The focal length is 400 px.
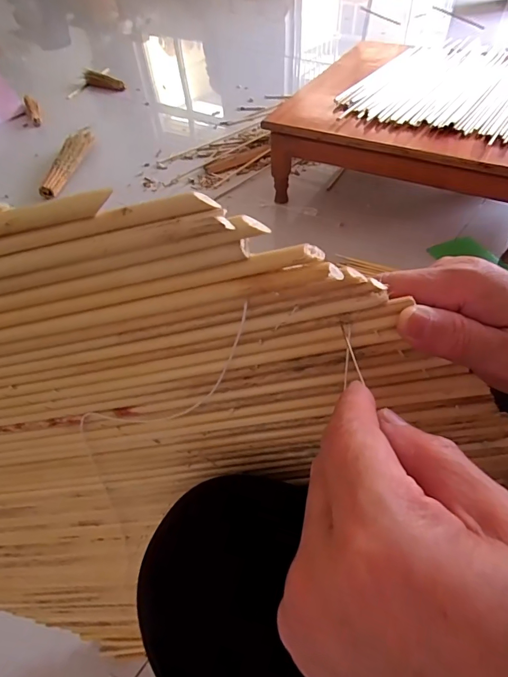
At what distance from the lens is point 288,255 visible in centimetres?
16.5

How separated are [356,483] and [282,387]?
11.2 cm

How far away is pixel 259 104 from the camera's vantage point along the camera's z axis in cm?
165.2

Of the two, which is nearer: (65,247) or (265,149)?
(65,247)

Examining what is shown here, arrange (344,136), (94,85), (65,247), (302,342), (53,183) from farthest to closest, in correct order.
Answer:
(94,85) > (53,183) > (344,136) > (302,342) > (65,247)

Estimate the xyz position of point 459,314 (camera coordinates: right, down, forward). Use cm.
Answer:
(9.2, -1.1, 18.1)

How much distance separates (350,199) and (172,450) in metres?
1.121

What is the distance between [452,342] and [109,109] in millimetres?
2138

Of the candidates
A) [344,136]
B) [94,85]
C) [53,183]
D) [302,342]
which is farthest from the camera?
[94,85]

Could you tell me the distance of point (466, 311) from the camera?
18.2cm

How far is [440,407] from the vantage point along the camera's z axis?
22.2 cm

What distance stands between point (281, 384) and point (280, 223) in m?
0.991

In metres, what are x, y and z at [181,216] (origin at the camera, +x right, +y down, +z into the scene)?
(-0.028, -0.046, 0.152)

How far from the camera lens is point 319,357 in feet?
0.666

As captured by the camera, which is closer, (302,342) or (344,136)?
(302,342)

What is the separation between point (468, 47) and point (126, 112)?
142.1cm

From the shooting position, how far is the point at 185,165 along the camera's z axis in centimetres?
135.5

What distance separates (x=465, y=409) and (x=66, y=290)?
21.3 centimetres

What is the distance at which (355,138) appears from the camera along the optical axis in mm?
944

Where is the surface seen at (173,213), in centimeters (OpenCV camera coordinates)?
(-3.0, -4.7, 15.3)

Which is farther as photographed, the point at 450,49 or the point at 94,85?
the point at 94,85

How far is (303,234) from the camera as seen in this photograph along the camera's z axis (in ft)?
3.725

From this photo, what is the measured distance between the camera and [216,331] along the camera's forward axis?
19.4 cm
